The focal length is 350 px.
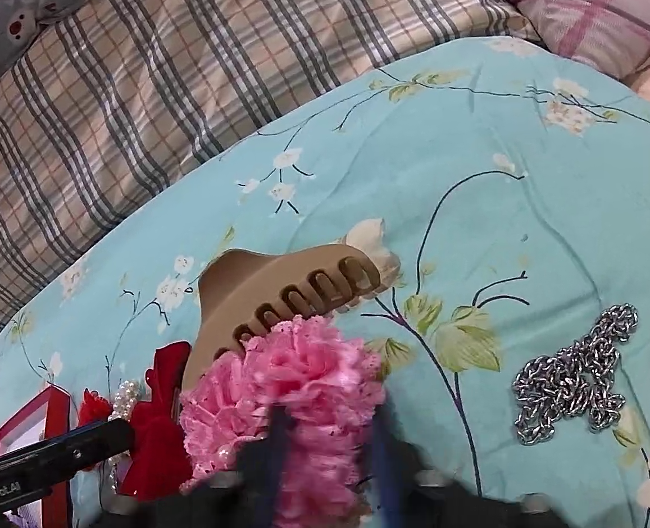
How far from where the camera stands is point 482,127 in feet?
0.661

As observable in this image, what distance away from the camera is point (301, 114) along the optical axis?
1.056 ft

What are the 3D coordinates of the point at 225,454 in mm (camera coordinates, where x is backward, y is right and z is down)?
(-105, -36, 65)

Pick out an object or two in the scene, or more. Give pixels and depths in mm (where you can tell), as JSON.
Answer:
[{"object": "silver chain", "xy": [576, 372]}, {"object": "pink scrunchie", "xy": [295, 382], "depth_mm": 107}]

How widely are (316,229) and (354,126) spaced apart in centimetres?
11.2

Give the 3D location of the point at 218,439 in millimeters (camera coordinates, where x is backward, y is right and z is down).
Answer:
(-110, -39, 63)

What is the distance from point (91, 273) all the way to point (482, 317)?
0.400 m

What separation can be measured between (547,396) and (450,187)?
12.1 centimetres

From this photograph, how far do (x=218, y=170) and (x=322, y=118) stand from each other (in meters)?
0.113

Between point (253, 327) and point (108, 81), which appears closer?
point (253, 327)

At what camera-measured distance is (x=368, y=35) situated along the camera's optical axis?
1.134ft

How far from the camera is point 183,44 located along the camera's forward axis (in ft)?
1.053

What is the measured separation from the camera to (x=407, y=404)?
0.122 metres

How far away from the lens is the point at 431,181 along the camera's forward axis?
0.190 meters

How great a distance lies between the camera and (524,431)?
0.097 m

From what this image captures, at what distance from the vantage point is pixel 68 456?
11.5cm

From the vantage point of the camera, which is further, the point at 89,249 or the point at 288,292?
the point at 89,249
